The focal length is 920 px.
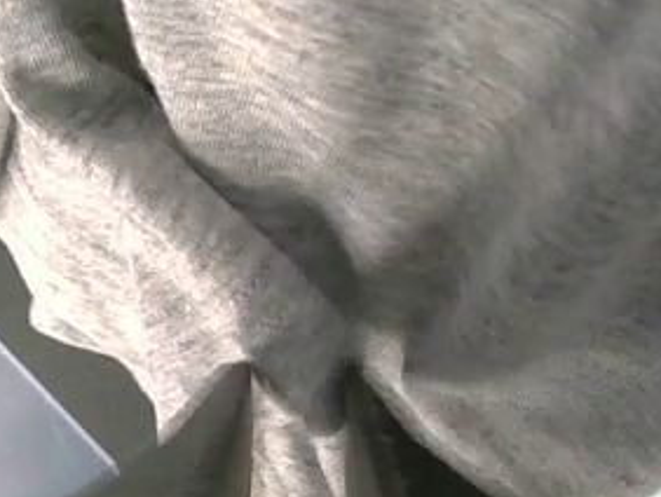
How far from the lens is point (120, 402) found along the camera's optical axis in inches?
10.55

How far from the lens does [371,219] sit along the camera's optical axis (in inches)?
5.54

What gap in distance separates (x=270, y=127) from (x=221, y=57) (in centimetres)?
1.3

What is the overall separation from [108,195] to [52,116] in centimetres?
1.7

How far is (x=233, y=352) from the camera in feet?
0.53

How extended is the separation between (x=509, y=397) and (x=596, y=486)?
0.058ft

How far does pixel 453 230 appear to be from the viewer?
13.4 centimetres

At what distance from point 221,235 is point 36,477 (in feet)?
0.78

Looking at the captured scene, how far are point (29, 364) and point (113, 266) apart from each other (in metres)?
0.11

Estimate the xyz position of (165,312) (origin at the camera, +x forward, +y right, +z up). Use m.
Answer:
(0.176, -0.032, -0.013)

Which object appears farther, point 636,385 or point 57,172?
point 57,172

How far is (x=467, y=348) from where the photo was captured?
0.458ft

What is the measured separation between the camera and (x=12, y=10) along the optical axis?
0.15 meters

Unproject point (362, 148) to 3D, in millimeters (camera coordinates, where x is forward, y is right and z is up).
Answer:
(133, 4, 14)

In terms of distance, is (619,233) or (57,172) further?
(57,172)

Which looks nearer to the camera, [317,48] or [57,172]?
[317,48]

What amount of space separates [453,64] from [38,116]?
80 millimetres

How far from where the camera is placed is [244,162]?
147mm

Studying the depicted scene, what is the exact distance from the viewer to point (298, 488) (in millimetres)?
177

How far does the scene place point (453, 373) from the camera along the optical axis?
144 millimetres

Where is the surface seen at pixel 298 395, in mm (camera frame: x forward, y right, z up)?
(156, -6, -25)
